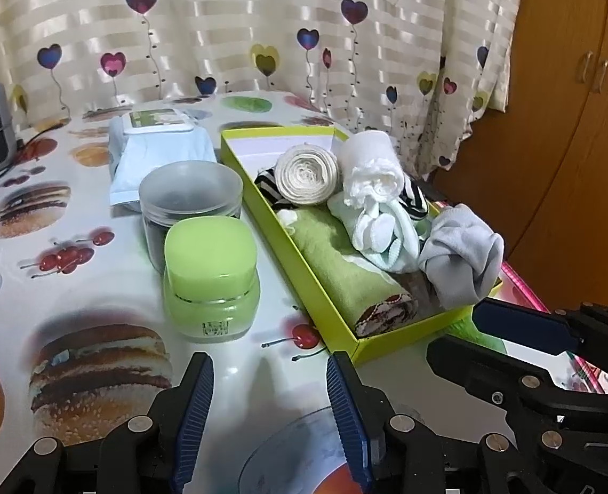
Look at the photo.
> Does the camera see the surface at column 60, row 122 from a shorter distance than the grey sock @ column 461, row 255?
no
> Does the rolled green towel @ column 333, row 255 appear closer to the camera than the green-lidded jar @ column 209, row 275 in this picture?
no
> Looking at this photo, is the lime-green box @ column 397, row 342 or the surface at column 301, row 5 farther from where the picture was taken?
surface at column 301, row 5
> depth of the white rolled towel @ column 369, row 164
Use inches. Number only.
7.2
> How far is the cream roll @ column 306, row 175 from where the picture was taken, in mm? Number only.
230
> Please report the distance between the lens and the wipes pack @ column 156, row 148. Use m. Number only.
0.243
